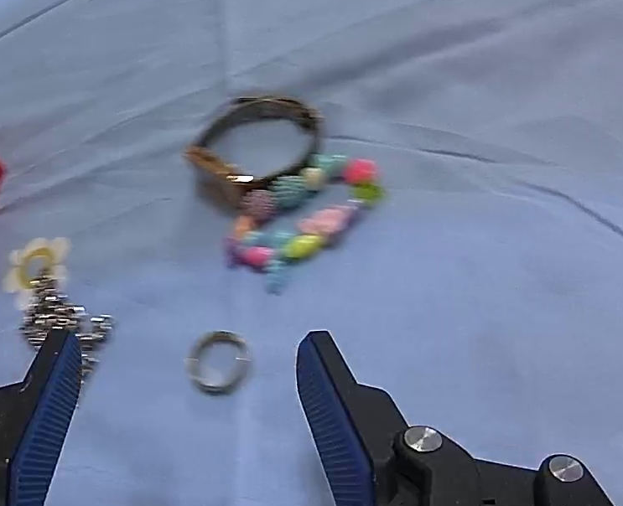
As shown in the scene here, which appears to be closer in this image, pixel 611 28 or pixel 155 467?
pixel 155 467

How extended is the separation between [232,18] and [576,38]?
0.673ft

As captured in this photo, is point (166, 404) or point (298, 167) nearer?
point (166, 404)

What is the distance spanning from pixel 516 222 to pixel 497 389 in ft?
0.202

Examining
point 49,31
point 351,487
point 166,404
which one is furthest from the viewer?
point 49,31

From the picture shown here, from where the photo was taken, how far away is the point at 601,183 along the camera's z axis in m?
0.178

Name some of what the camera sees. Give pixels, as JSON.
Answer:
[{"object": "colourful beaded bracelet", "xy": [299, 219]}, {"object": "dark bangle", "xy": [256, 144]}, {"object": "small metal ring", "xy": [218, 364]}]

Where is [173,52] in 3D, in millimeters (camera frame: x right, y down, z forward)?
(-84, -128, 302)

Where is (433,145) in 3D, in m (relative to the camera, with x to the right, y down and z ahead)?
(0.053, -0.044, 0.211)

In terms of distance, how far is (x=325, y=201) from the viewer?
8.44 inches

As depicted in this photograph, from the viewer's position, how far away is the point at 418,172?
207mm

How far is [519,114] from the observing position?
20.5cm

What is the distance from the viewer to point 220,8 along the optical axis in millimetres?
308

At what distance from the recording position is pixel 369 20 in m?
0.260

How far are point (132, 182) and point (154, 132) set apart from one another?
34 millimetres

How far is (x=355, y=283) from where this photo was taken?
0.629ft

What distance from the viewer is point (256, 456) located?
16.7 cm

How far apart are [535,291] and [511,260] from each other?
15 millimetres
